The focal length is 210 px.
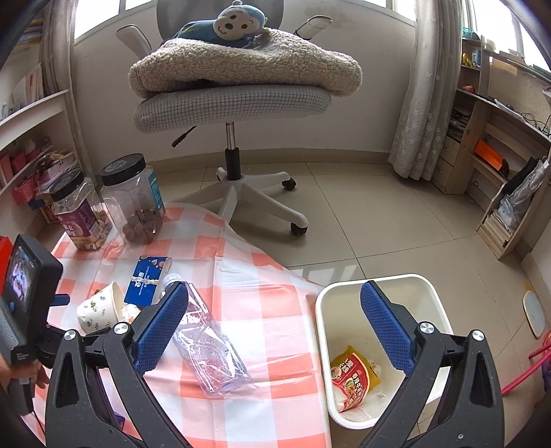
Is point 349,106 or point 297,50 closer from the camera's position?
point 297,50

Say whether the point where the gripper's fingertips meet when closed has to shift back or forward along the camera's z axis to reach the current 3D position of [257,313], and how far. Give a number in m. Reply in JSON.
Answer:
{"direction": "forward", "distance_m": 0.146}

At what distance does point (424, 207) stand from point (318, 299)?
3.301 ft

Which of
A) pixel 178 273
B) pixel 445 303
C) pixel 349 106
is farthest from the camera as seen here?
pixel 349 106

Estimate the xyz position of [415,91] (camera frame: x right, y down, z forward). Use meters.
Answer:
(0.756, -0.722, 0.784)

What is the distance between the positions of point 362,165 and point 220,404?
4.519ft

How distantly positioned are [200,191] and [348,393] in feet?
2.582

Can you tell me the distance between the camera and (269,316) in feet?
0.894

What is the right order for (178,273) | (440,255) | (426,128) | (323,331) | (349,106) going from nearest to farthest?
(323,331) < (178,273) < (440,255) < (426,128) < (349,106)

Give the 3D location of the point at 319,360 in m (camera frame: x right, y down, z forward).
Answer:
(0.055, 0.171, 0.226)

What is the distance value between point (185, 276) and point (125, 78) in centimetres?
118.1

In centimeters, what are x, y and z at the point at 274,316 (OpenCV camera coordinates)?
(-0.2, 12.5, 27.2)

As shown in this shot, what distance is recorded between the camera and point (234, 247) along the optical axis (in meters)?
0.386

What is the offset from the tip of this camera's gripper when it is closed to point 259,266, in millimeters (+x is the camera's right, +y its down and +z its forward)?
(-27, 32, 221)

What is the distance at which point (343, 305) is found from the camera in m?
0.322

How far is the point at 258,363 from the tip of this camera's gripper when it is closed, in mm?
163

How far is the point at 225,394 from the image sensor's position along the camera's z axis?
7.31 inches

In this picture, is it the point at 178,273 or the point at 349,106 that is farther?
the point at 349,106

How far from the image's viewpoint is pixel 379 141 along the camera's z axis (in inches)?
47.34

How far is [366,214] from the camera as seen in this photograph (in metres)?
0.879

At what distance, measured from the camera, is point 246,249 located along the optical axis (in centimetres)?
41.2

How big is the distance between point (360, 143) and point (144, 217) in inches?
50.36

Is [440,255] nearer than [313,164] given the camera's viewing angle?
Yes

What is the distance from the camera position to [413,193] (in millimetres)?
1046

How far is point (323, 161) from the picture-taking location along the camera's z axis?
126.4 cm

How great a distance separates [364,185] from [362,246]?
46.2 cm

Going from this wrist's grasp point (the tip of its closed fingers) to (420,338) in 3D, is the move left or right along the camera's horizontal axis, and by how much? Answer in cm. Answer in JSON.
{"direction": "right", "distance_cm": 5.3}
